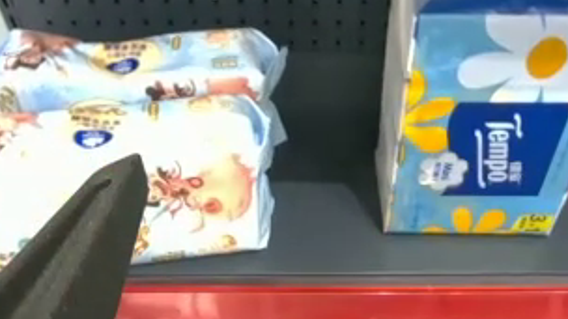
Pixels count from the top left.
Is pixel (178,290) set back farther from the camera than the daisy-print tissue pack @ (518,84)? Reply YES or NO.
YES
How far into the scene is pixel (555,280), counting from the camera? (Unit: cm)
44.8
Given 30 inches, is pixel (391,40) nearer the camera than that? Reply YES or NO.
YES
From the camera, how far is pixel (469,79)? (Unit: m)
0.368
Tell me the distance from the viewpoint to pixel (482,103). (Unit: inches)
15.0
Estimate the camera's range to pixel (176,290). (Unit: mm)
455
